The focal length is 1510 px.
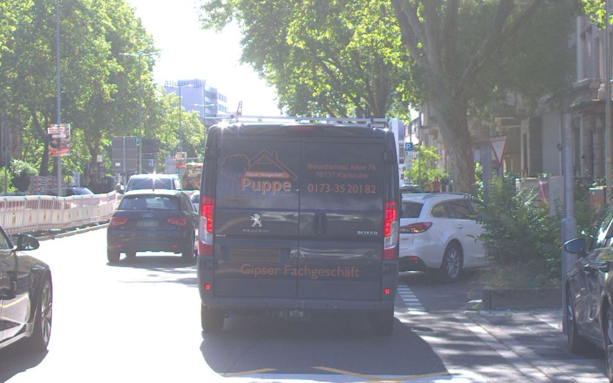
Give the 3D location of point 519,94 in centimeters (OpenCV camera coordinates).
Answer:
(550, -250, 3894)

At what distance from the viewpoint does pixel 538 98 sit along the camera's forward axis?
38.9m

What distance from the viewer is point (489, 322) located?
57.5 ft

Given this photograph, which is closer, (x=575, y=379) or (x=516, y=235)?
(x=575, y=379)

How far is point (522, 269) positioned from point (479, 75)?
19537 mm

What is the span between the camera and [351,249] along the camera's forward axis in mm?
14622

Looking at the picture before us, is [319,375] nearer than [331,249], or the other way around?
[319,375]

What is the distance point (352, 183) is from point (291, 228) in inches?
29.0

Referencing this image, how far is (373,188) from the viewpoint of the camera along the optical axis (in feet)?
48.2

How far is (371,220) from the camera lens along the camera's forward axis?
14.6 meters

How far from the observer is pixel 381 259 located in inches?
576

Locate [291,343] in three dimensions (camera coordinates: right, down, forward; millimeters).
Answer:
(-152, 1493, 14923)

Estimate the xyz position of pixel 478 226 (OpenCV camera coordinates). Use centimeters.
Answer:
(285, 58, 2497)

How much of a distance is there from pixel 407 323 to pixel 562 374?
5.13 meters

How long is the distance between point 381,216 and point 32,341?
3749 millimetres

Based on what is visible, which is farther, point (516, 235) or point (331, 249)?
point (516, 235)

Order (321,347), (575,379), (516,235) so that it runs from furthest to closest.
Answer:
(516,235), (321,347), (575,379)

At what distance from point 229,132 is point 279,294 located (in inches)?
64.9

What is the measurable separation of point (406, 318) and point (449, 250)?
6092 millimetres

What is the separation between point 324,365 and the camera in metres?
13.0

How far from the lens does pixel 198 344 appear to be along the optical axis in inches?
575

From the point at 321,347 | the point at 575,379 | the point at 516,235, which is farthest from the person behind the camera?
the point at 516,235

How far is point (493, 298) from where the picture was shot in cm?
2018
